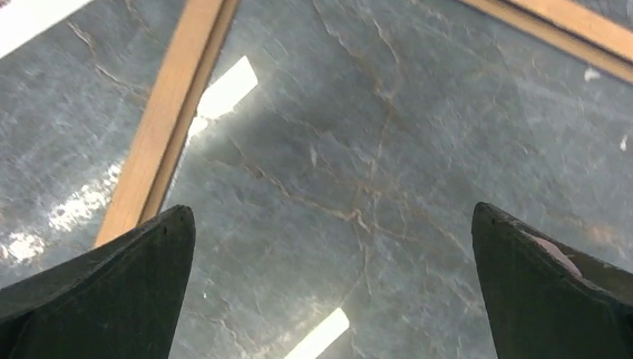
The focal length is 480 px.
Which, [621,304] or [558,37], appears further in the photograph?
[558,37]

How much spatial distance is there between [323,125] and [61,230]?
0.140m

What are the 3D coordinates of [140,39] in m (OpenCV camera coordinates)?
(-0.087, -0.069, 0.238)

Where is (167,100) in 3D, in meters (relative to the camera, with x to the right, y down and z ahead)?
(-0.072, -0.038, 0.234)

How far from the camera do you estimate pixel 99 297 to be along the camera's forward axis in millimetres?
93

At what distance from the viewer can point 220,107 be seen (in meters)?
0.246

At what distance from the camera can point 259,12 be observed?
0.245m

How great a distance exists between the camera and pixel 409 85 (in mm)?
260

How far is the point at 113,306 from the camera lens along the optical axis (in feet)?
0.323

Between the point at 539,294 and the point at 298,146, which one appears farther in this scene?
the point at 298,146

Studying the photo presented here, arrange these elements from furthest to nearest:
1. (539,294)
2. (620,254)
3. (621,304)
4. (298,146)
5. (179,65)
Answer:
(620,254) > (298,146) > (179,65) > (539,294) > (621,304)

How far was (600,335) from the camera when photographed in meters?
0.076

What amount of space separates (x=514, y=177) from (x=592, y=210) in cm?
5.6

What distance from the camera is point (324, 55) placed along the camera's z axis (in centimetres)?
25.2

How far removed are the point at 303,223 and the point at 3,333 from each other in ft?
0.637

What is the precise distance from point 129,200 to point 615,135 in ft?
0.909

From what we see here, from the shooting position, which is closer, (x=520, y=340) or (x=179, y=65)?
(x=520, y=340)

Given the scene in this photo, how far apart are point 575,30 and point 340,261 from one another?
0.606 ft

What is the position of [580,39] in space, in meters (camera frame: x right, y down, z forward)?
(0.153, -0.081, 0.268)

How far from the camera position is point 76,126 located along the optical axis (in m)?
0.237

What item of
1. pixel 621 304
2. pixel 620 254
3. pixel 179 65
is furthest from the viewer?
pixel 620 254

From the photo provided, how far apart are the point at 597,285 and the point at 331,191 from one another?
18.1 centimetres

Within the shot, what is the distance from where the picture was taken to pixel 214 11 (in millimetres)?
230
